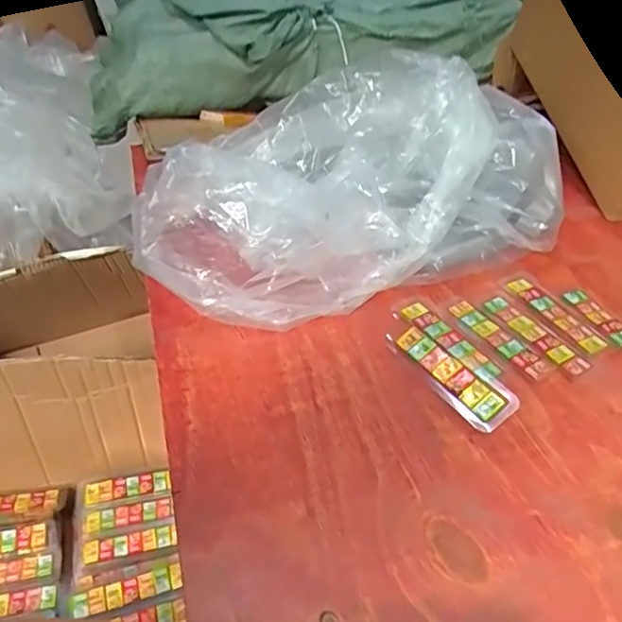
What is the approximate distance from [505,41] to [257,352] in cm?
77.0

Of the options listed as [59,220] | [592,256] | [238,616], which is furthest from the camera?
[59,220]

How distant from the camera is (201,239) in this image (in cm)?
56.3

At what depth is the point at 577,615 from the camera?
0.384 m

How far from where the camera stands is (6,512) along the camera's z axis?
72.7cm

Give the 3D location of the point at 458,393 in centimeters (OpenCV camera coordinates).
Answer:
(13.4, 7.5, 52.1)

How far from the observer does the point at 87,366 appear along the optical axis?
0.640m

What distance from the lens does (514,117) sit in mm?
664

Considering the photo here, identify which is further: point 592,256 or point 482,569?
point 592,256

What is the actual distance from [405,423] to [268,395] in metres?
0.123

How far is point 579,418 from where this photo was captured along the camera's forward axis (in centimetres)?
51.4

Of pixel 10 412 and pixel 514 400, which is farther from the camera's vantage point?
pixel 10 412

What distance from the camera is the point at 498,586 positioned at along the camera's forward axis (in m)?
0.397

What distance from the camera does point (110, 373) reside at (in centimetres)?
65.5

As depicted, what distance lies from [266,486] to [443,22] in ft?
2.805

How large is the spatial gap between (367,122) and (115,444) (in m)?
0.503

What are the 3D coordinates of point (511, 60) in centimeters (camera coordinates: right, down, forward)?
(35.2, -43.8, 100.8)

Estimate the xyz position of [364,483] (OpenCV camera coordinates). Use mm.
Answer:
(42, 137, 457)

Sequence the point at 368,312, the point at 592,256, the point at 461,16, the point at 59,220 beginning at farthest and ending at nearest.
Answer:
the point at 59,220 > the point at 461,16 > the point at 592,256 > the point at 368,312

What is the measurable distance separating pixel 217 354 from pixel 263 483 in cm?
14.6

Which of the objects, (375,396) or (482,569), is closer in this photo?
(482,569)

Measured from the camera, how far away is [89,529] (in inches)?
28.30

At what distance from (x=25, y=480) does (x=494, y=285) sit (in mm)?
631
